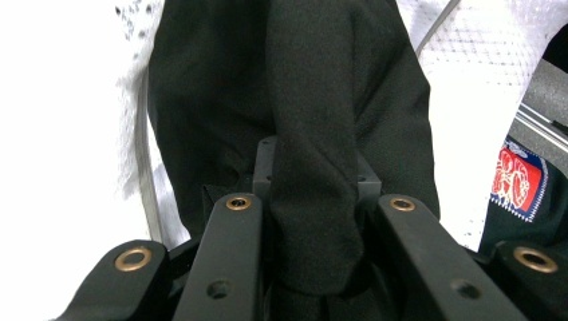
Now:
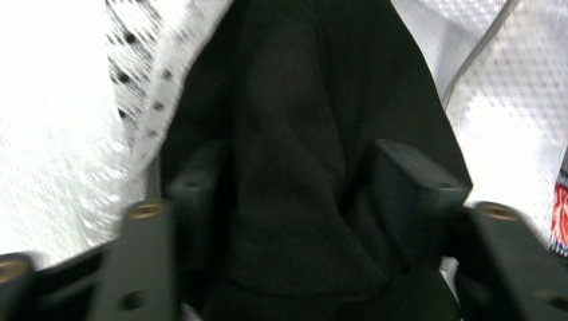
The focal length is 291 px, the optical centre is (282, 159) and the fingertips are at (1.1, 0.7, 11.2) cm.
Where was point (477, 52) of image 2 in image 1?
[442, 20]
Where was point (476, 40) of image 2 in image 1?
[443, 12]
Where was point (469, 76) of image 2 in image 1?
[433, 43]
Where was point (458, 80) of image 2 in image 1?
[424, 46]
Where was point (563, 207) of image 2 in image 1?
[516, 173]
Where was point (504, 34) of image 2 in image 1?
[465, 4]
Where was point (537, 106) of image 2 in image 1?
[493, 72]
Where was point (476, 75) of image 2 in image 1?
[439, 42]
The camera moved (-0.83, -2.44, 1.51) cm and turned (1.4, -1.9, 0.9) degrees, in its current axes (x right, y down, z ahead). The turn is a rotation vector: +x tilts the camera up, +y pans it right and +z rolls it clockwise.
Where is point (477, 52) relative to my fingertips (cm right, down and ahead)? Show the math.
In image 1: (442, 20)
Lens distortion: small
With the camera's turn undone = (442, 20) rotated by (-1.4, 1.9, -0.9) degrees = (451, 24)
Shift in y = 24 - 52 = -28 px
Pixels from centre = 24 - 159 = -135 px
Depth = (focal length * move down - pixels from centre * move ahead) / shift = (291 * (-2.44) - (-135) * 1.51) / (-28) = (-710.04 - (-203.85)) / (-28) = -506.19 / (-28) = 18.1 cm
Right of the camera ~ 12.3 cm
Down from the camera ~ -6.8 cm
Offset = (right, down, depth) - fingertips = (12.3, -6.8, 18.1) - (1.1, 0.7, 11.2) = (11.2, -7.5, 6.9) cm
Between the fingers? no
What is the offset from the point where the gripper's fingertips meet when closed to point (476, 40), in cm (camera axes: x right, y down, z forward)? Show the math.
In image 1: (443, 12)
Lens distortion: small
With the camera's turn undone = (443, 12) rotated by (-1.4, 1.9, -0.9) degrees = (451, 16)
Shift in x = 451 - 476 = -25 px
Pixels from centre = 451 - 282 = 169 px
Depth = (focal length * move right - pixels from centre * move ahead) / shift = (291 * (-0.83) - 169 * 1.51) / (-25) = (-241.53 - 255.19) / (-25) = -496.72 / (-25) = 19.9 cm
Right of the camera ~ 13.4 cm
Down from the camera ~ -8.3 cm
Offset = (right, down, depth) - fingertips = (13.4, -8.3, 19.9) - (1.1, 0.7, 11.2) = (12.3, -9.0, 8.7) cm
Between the fingers? no
